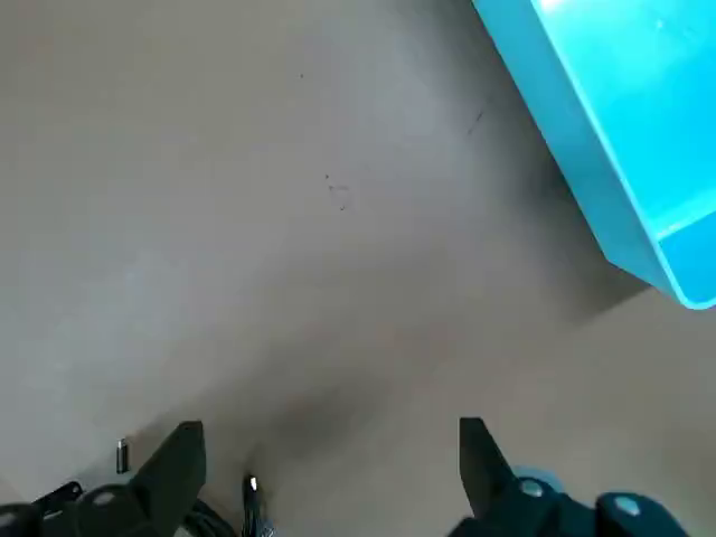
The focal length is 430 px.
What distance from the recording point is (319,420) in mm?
397

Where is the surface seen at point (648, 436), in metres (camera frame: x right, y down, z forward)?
(0.261, 0.150, 0.388)

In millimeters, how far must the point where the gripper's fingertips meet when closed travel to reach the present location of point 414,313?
227

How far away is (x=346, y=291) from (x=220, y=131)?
0.167 metres

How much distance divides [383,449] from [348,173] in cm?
25.1

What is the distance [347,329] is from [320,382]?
56mm

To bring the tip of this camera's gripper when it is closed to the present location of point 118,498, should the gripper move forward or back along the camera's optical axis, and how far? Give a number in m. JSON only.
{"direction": "back", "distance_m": 0.060}

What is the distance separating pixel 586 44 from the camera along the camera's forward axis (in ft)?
1.081

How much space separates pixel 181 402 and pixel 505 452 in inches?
11.88

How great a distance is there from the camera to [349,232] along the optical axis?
1.191 feet

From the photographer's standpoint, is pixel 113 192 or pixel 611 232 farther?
pixel 113 192

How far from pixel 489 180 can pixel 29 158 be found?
38.3cm

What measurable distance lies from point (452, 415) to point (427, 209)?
18.7 cm

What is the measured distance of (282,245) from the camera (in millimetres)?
367

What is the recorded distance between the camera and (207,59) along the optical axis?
341 millimetres

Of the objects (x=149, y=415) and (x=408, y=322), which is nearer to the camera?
(x=408, y=322)

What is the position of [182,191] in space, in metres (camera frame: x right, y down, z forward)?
(-0.148, -0.066, 0.361)

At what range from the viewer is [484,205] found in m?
0.355

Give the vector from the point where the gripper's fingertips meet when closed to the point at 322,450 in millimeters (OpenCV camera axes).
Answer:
(-26, 113, 247)

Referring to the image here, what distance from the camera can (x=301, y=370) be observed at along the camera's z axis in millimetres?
388

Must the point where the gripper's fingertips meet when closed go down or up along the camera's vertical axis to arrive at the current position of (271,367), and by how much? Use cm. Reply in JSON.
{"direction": "down", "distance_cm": 3.3}

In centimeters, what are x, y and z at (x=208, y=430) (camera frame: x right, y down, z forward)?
(-14.1, 14.9, 40.2)

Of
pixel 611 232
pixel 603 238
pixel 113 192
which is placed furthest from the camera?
pixel 113 192

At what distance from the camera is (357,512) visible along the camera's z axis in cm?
41.4

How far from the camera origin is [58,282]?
0.380 meters

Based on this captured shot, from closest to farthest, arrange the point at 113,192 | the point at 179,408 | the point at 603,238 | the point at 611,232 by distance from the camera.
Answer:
the point at 611,232
the point at 603,238
the point at 113,192
the point at 179,408
